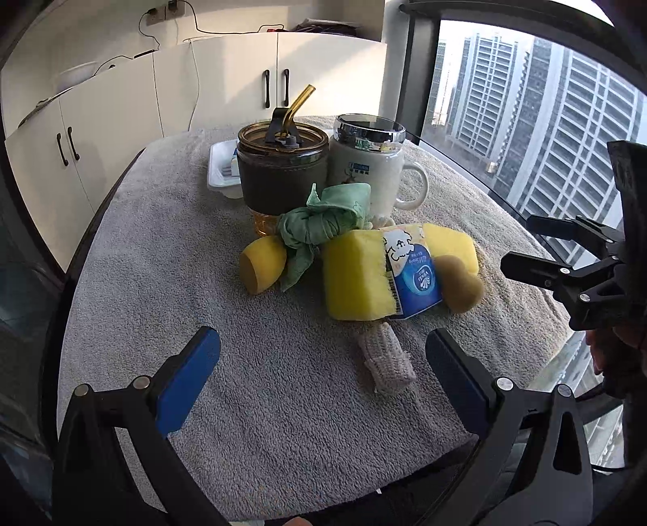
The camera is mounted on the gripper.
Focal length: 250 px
Measure how far the dark-sleeved amber tumbler at <282, 170> and the knotted green cloth at <324, 223> are from each other.
[a] 5.7 centimetres [b] 3.9 centimetres [c] 8.5 centimetres [d] 12.5 centimetres
Answer:
[a]
What's the extra depth of the point at <264, 112> beyond the point at <307, 264>?
[a] 441.1 centimetres [b] 47.7 centimetres [c] 100.2 centimetres [d] 210.2 centimetres
Answer:
[b]
How far does the camera sit from the dark-sleeved amber tumbler at <282, 170>?
[a] 19.6 centimetres [b] 10.9 centimetres
Answer:
[a]
what is distance of the point at <318, 419> to the camera
[a] 14.5 centimetres [b] 21.7 centimetres [c] 32.4 centimetres [d] 9.7 centimetres
Answer:
[a]
Give me the depth of the knotted green cloth at <324, 223>.
[a] 41.0 centimetres [b] 27.9 centimetres [c] 19.0 centimetres
Answer:
[c]
What's the distance from my viewpoint to the point at <352, 425>?
[a] 14.2 centimetres [b] 21.9 centimetres
Answer:
[a]
Say which is more distant from the camera: the point at <315, 426> or the point at <309, 280>.
[a] the point at <309, 280> [b] the point at <315, 426>
Answer:
[a]
